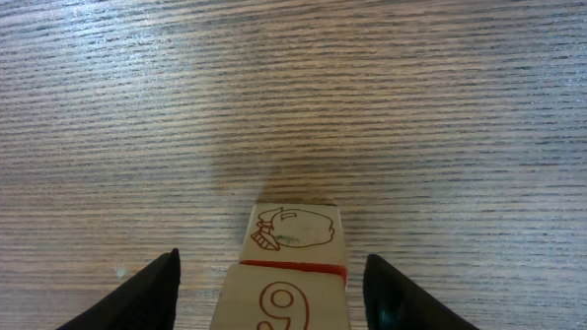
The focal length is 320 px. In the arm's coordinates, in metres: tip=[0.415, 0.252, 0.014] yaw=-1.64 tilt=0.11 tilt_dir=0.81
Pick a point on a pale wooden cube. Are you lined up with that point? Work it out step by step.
Pale wooden cube: pixel (272, 298)
Spot straight below the gripper: (276, 224)
Offset right in the picture: about 0.002 m
Offset up in the picture: about 0.009 m, after correcting for the viewing angle (in raw pixels, the point is below the landing spot)
Picture right, in the arm's axes = (cos(yaw), sin(yaw)) = (cos(-1.64), sin(-1.64)) = (-0.069, -0.998)
Picture up, in the arm's axes = (-sin(yaw), cos(yaw)) = (0.998, -0.069)
Move = offset right * picture right + offset up * picture up = 0.002 * (-0.069, -0.998) + 0.009 * (0.998, -0.069) = (0.009, -0.003) m
Goal = tip + move = (0.415, 0.252) + (0.009, -0.003) = (0.424, 0.249) m
Length of the move = sqrt(0.009^2 + (-0.003)^2) = 0.009 m
Lined up (within 0.02 m)? 0.009 < 0.02, so yes
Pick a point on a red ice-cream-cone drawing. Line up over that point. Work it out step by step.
Red ice-cream-cone drawing: pixel (292, 228)
Spot straight below the gripper: (276, 224)
Offset right in the picture: about 0.005 m
Offset up in the picture: about 0.009 m
Picture right, in the arm's axes = (cos(yaw), sin(yaw)) = (cos(-1.64), sin(-1.64)) = (-0.069, -0.998)
Picture up, in the arm's axes = (-sin(yaw), cos(yaw)) = (0.998, -0.069)
Move = offset right * picture right + offset up * picture up = 0.005 * (-0.069, -0.998) + 0.009 * (0.998, -0.069) = (0.009, -0.006) m
Goal = tip + move = (0.415, 0.252) + (0.009, -0.006) = (0.424, 0.246) m
Length of the move = sqrt(0.009^2 + (-0.006)^2) = 0.011 m
Already lined up (within 0.02 m)? 0.011 < 0.02, so yes
